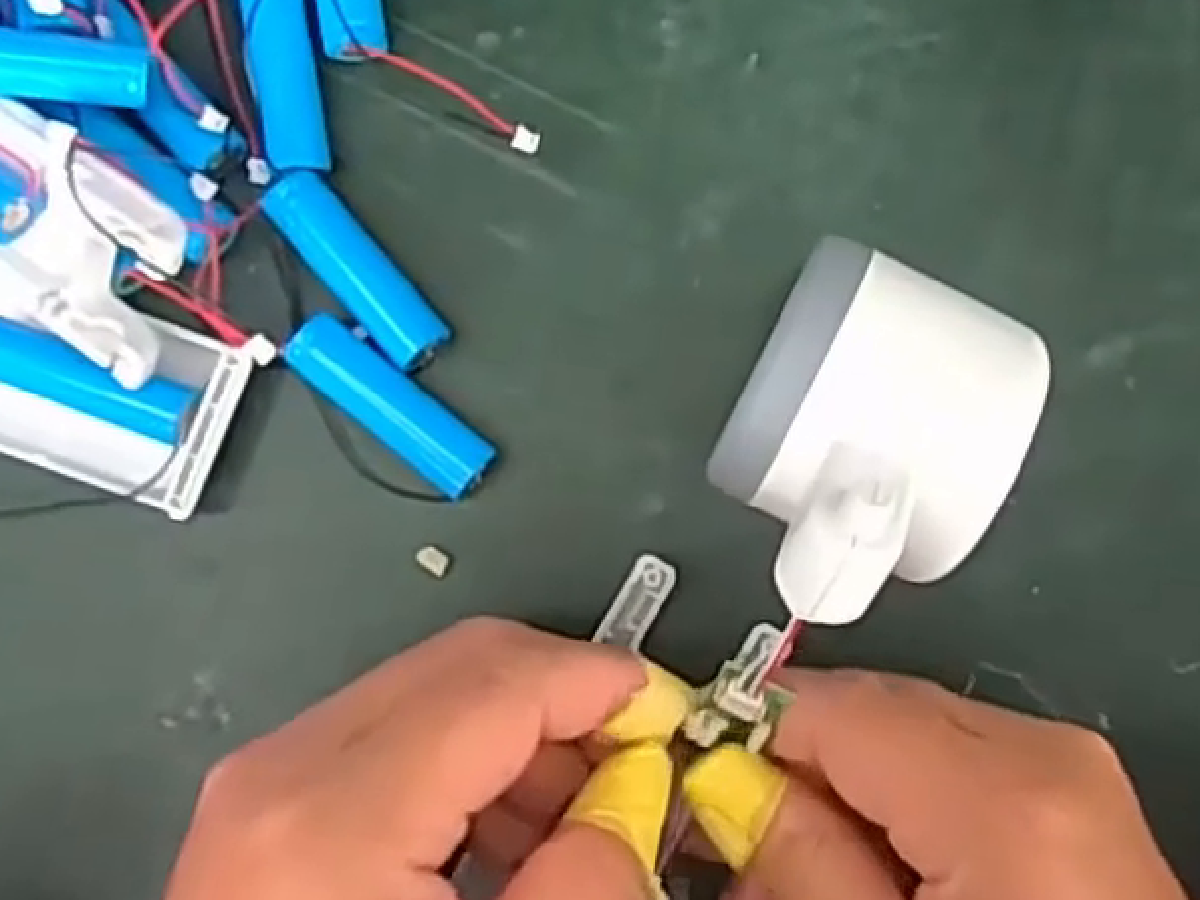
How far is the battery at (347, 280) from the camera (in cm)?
29.0
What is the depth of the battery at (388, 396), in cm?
28.6
